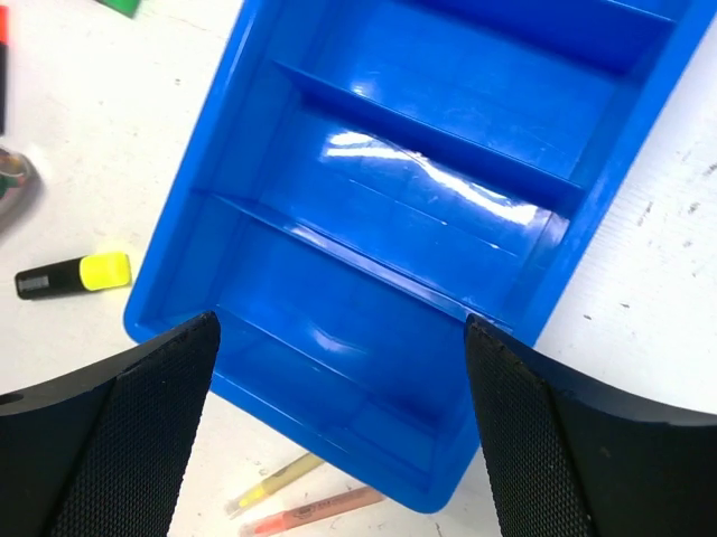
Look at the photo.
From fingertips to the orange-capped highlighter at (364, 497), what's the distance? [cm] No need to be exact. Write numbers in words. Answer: Twenty centimetres.
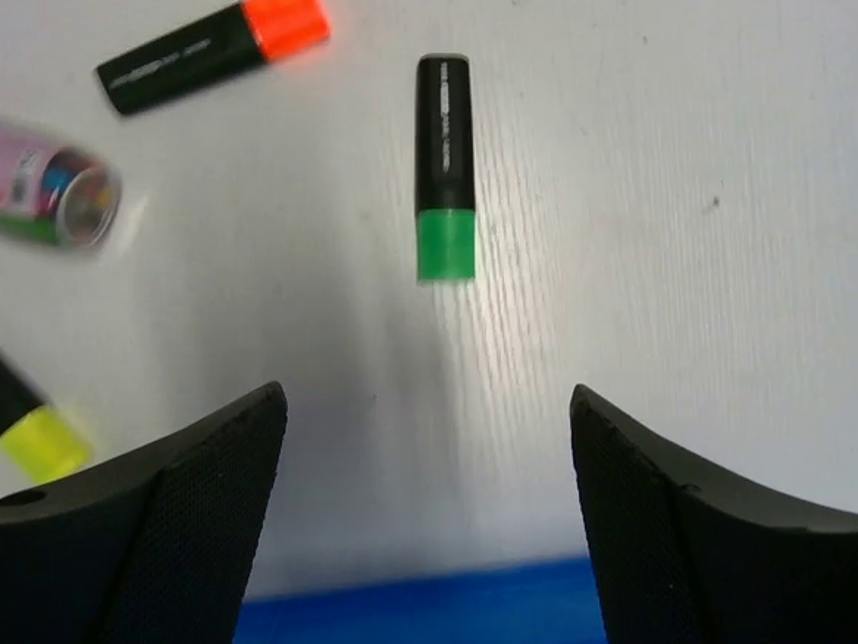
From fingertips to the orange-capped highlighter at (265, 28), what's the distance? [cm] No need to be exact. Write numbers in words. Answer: Twenty centimetres.
